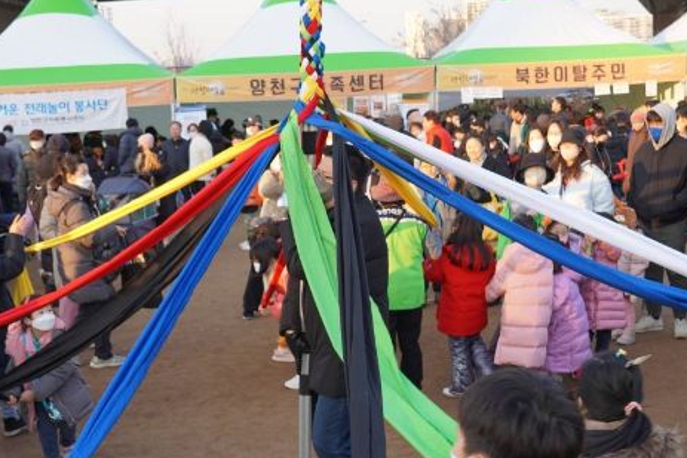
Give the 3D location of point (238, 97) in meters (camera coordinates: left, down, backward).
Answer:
(1.48, -1.83, -13.76)

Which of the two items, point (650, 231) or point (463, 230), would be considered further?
point (650, 231)

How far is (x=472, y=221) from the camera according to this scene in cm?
684

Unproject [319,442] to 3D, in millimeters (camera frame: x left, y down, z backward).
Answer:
(117, 1055, -4701)

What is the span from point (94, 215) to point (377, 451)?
5.43 metres

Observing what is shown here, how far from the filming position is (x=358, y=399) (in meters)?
2.96

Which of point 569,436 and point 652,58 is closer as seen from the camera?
point 569,436

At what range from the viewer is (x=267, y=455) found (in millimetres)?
6180

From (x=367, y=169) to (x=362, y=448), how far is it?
2.20m

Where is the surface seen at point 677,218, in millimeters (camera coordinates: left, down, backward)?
(-2881, -80, -8412)

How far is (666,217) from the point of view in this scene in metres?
8.38

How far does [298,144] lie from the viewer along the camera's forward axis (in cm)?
398

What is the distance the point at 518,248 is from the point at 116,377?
146 inches

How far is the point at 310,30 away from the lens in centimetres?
391

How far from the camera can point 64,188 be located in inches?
286

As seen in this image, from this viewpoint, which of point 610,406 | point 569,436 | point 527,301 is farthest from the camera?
point 527,301

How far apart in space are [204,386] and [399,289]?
2.23 meters

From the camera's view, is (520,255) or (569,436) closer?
(569,436)

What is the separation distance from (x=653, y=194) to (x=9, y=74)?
9471mm

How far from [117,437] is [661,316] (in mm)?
5290

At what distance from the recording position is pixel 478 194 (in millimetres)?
9249

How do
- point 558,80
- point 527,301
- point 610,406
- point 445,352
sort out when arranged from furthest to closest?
point 558,80 > point 445,352 > point 527,301 > point 610,406

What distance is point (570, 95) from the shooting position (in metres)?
31.7
